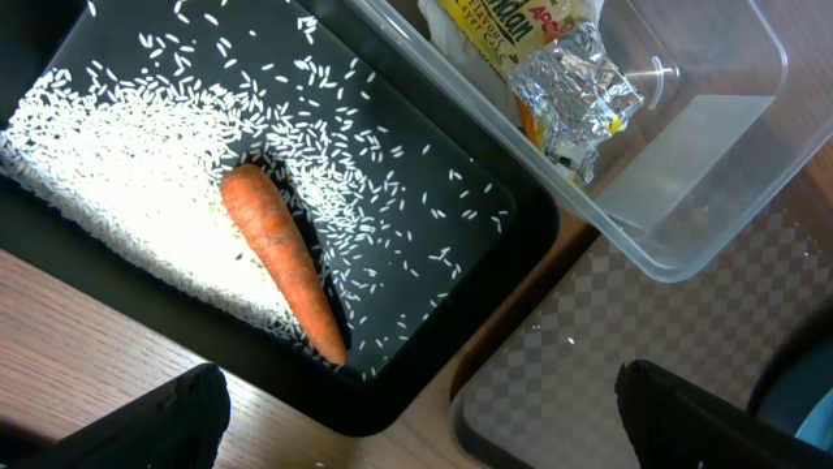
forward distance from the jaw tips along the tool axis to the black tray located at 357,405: 133 millimetres
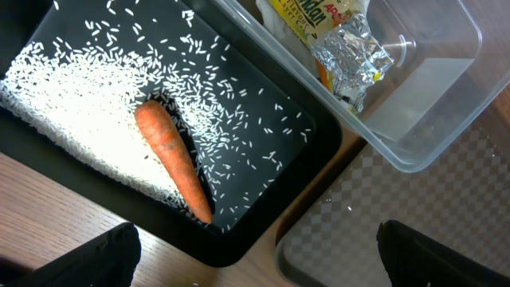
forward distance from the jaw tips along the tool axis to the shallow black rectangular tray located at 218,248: 133 millimetres
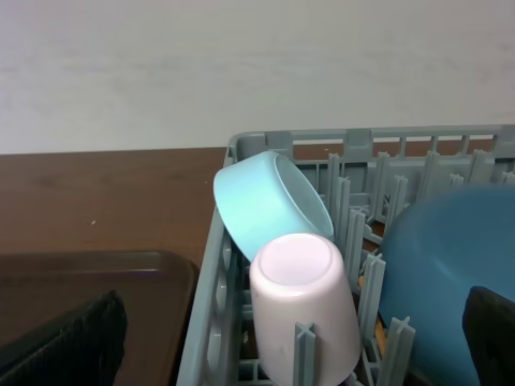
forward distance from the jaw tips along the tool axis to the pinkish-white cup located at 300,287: 81 millimetres
